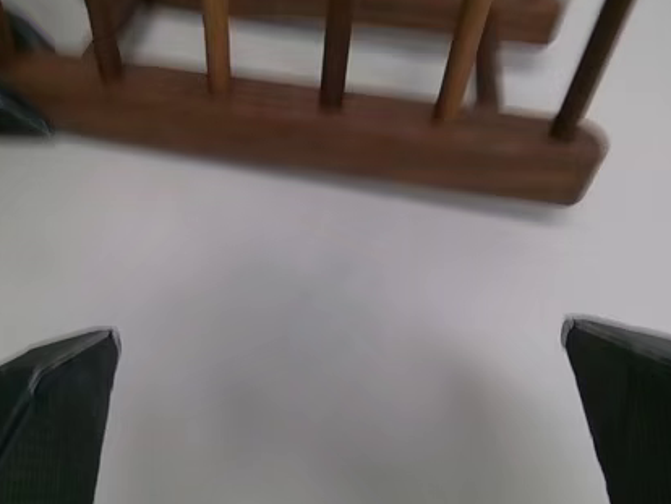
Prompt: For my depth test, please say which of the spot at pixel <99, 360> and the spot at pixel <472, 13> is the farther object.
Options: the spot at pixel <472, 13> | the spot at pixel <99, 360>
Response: the spot at pixel <472, 13>

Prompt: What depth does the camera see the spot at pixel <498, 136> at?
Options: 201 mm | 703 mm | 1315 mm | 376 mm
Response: 201 mm

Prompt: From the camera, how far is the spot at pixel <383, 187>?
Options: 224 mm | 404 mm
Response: 224 mm

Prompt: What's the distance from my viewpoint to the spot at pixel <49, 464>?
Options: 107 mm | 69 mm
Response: 69 mm

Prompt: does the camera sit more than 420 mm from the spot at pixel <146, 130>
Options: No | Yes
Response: No

